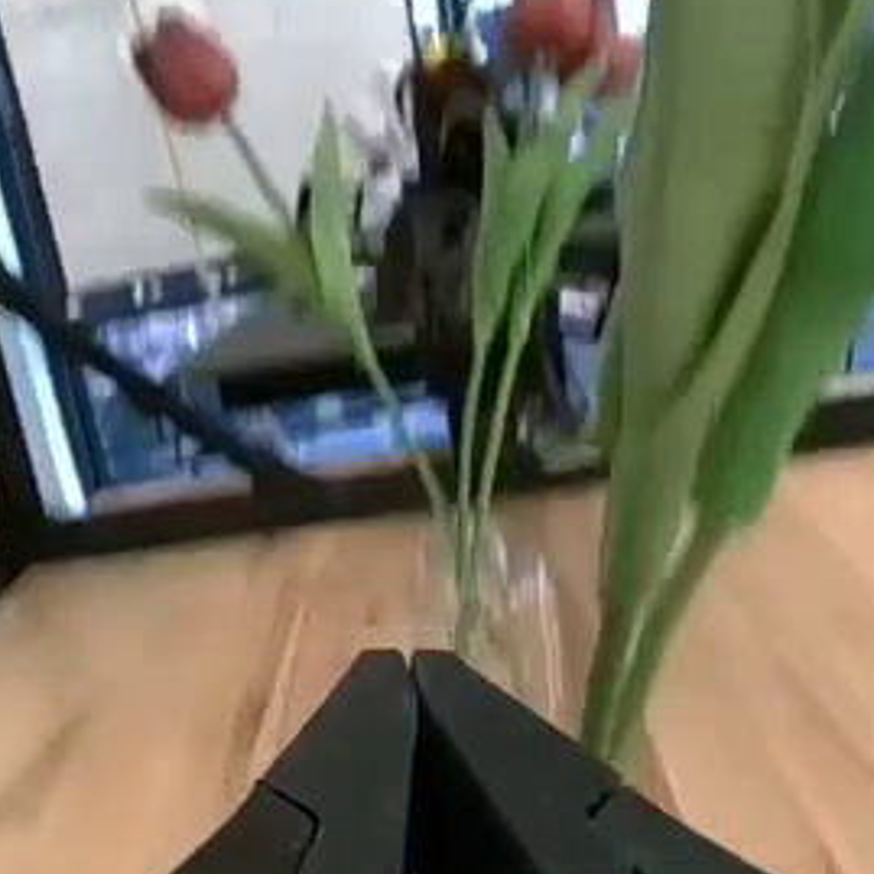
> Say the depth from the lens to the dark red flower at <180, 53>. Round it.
43 centimeters or so.
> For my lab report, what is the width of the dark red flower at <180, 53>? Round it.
That'd be about 4 centimeters.
